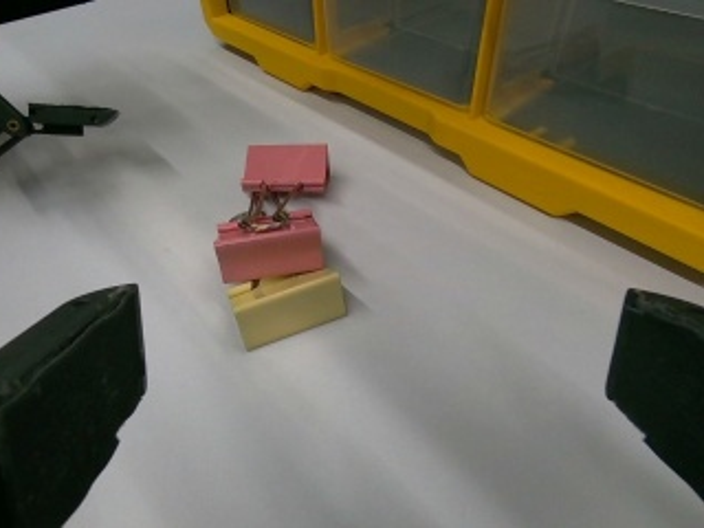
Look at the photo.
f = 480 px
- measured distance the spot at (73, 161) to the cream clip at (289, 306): 7.7 inches
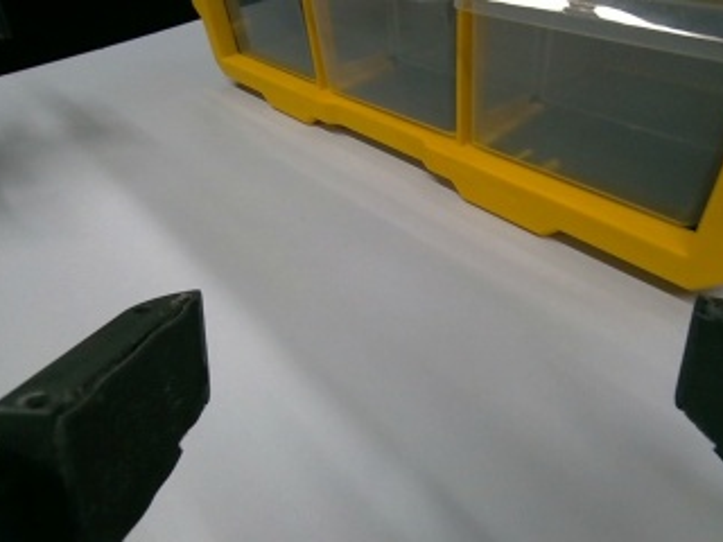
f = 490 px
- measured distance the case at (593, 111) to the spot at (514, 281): 3.0 inches
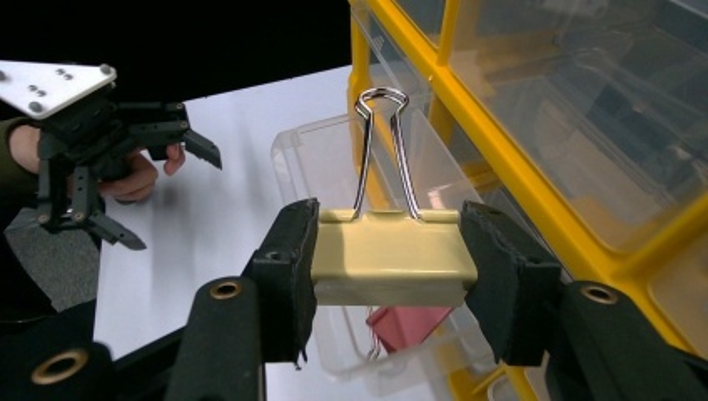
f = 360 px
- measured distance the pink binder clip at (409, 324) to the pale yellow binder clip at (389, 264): 4.4 inches
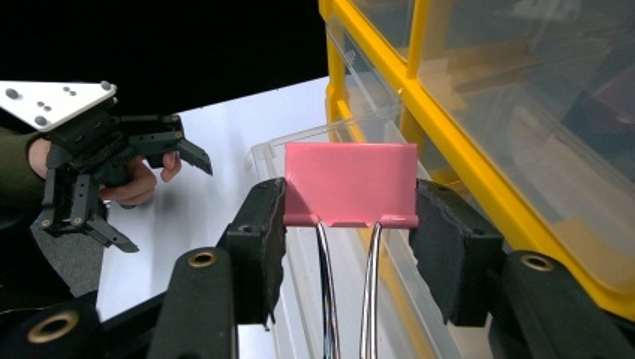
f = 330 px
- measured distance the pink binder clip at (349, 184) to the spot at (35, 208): 17.4 inches
